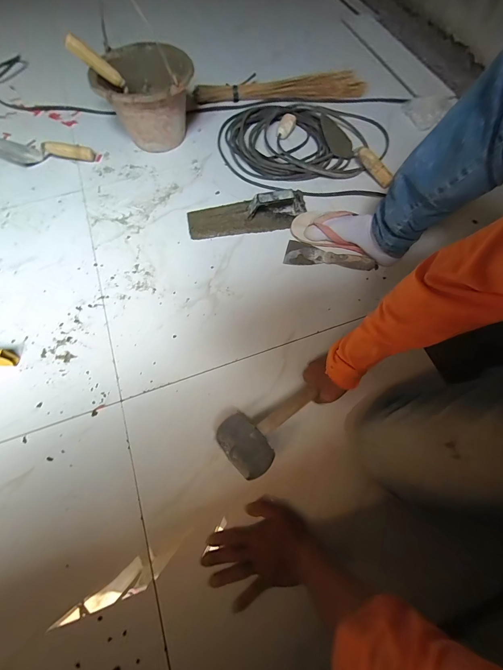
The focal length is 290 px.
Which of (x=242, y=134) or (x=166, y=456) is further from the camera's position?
(x=242, y=134)

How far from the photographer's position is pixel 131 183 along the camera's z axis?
0.807 meters

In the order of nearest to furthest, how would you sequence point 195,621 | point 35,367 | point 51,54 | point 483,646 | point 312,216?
point 483,646 → point 195,621 → point 35,367 → point 312,216 → point 51,54

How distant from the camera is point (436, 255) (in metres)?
0.322

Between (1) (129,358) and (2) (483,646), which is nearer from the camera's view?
(2) (483,646)

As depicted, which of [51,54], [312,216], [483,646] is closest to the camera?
[483,646]

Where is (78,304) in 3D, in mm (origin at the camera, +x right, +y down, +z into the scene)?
(-386, -69, 643)

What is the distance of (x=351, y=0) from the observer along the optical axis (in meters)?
1.324

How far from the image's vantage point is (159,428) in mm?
531

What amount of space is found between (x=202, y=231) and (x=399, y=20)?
54.03 inches

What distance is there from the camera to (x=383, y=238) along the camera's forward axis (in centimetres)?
58.9

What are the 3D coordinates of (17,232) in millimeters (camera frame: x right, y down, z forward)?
(-596, -262, 734)

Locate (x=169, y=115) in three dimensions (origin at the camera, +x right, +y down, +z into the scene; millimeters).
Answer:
(-217, -583, 763)

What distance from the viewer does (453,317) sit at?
315mm

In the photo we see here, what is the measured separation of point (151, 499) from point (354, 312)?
1.752 ft

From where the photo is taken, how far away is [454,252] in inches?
11.99

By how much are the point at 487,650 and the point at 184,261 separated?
31.66 inches

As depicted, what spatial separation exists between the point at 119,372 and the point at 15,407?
198 millimetres

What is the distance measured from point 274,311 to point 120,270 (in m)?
0.375

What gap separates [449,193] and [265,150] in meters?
0.554

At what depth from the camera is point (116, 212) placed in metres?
0.759

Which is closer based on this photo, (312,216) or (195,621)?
(195,621)

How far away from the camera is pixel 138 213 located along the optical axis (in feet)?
2.481
